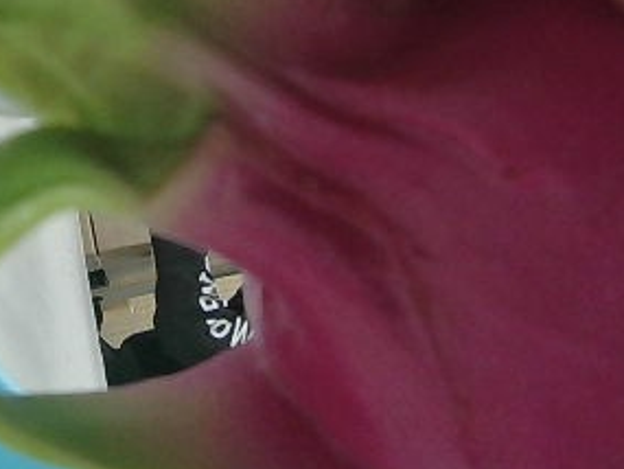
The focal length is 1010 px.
(1) How far away from the viewer does the point at (568,233) sit? In inches, please.
Solution: 3.8 inches
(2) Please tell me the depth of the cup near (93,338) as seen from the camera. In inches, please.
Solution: No cup in this image
(3) what is distance of the point at (325,193) to the camera
In inches, please.
Solution: 3.9 inches
